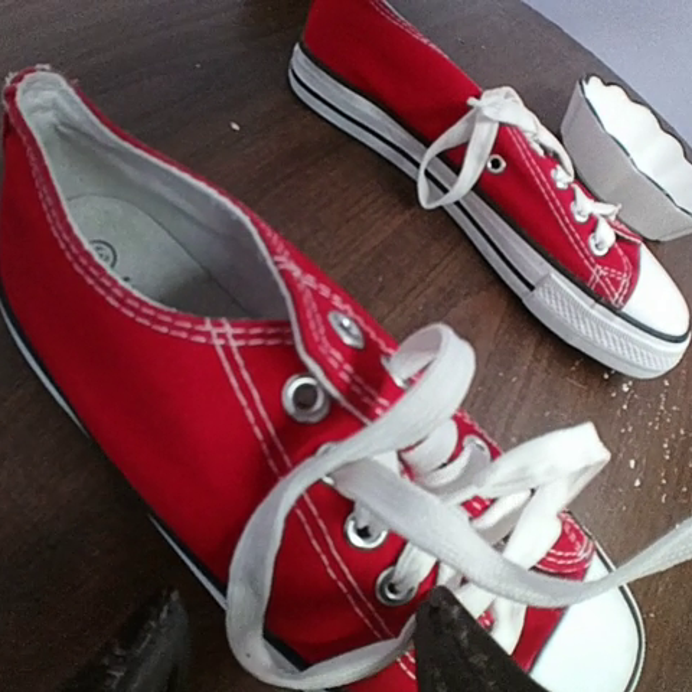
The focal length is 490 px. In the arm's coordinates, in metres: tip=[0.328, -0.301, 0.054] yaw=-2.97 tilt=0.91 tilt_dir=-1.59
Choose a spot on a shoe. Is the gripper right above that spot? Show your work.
Shoe: pixel (482, 159)
Spot straight below the gripper: (298, 611)
Offset right in the picture ~ 0.075 m
Offset up in the picture ~ 0.159 m
Picture right, in the arm's axes = (cos(yaw), sin(yaw)) = (cos(-2.97), sin(-2.97)) = (-0.985, -0.171)
Picture up, in the arm's axes = (-sin(yaw), cos(yaw)) = (0.171, -0.985)
Move = offset right * picture right + offset up * picture up = 0.075 * (-0.985, -0.171) + 0.159 * (0.171, -0.985) = (-0.047, -0.169) m
Goal = tip + move = (0.328, -0.301) + (-0.047, -0.169) = (0.281, -0.470) m
Distance to move = sqrt((-0.047)**2 + (-0.169)**2) = 0.175 m
Lined up (within 0.02 m)? 0.175 >= 0.02, so no
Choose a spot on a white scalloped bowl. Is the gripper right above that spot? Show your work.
White scalloped bowl: pixel (633, 165)
Spot straight below the gripper: (298, 611)
Offset right in the picture ~ 0.206 m
Offset up in the picture ~ 0.216 m
Picture right, in the arm's axes = (cos(yaw), sin(yaw)) = (cos(-2.97), sin(-2.97)) = (-0.985, -0.171)
Picture up, in the arm's axes = (-sin(yaw), cos(yaw)) = (0.171, -0.985)
Move = offset right * picture right + offset up * picture up = 0.206 * (-0.985, -0.171) + 0.216 * (0.171, -0.985) = (-0.166, -0.248) m
Goal = tip + move = (0.328, -0.301) + (-0.166, -0.248) = (0.162, -0.549) m
Distance to move = sqrt((-0.166)**2 + (-0.248)**2) = 0.298 m
Lined up (within 0.02 m)? 0.298 >= 0.02, so no
